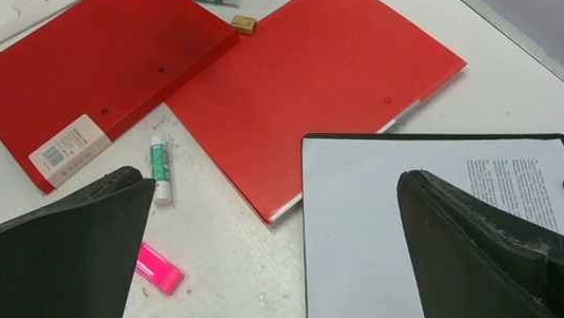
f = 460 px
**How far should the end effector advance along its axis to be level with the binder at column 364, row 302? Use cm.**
6.8 centimetres

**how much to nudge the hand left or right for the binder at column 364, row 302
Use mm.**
83 millimetres to the right

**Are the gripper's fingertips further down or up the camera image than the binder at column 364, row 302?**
up

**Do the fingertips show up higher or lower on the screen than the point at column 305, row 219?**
higher

